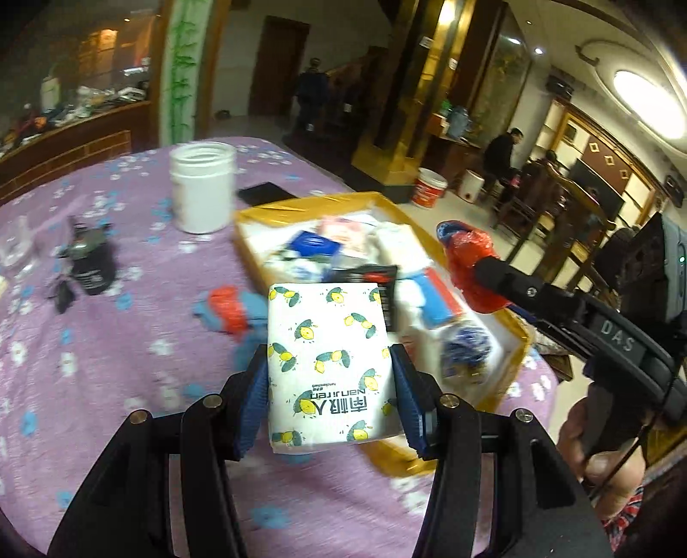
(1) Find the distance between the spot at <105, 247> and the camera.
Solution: approx. 8.2 inches
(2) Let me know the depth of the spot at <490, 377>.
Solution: approx. 9.3 inches
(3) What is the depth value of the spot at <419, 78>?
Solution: approx. 58.1 inches
